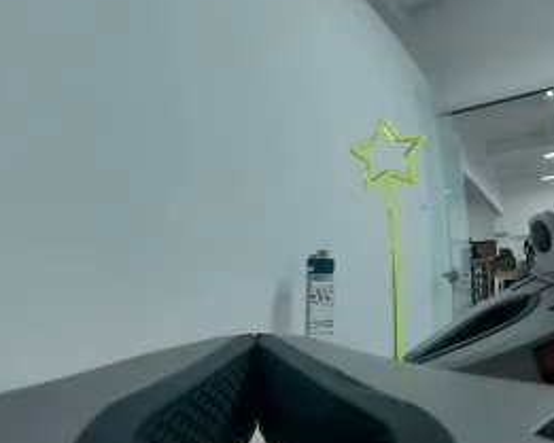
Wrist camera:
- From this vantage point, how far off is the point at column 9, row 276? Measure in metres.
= 0.402
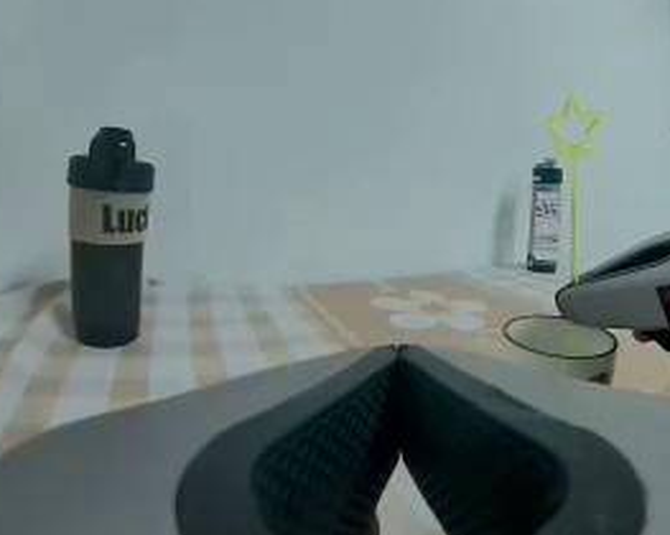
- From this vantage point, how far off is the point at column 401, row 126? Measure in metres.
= 0.701
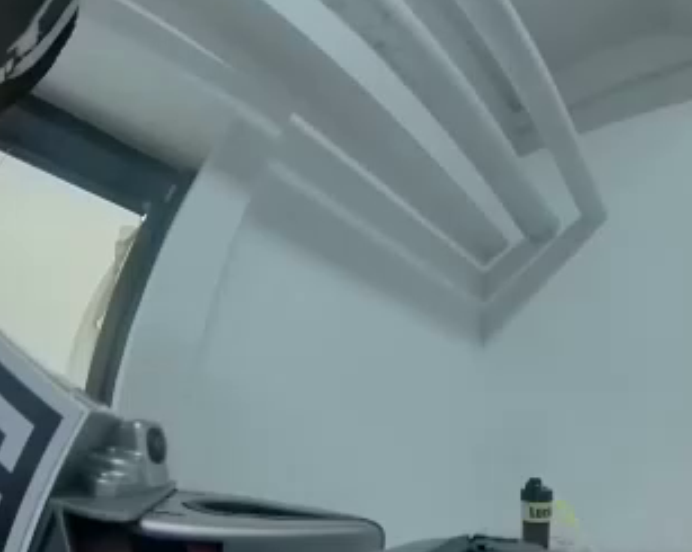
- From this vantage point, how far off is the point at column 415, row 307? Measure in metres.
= 1.060
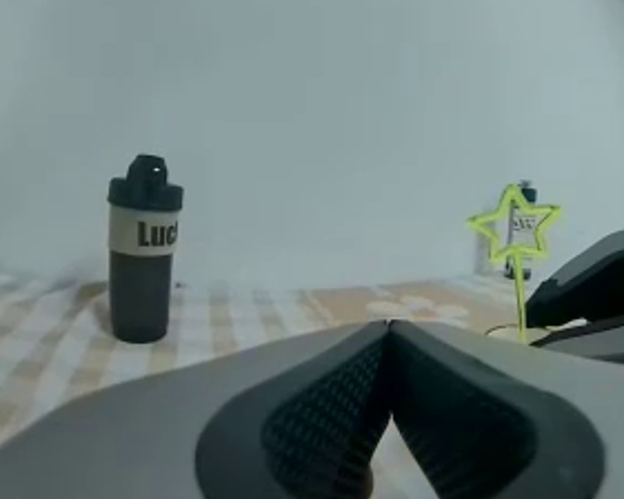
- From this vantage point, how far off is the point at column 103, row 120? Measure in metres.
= 0.528
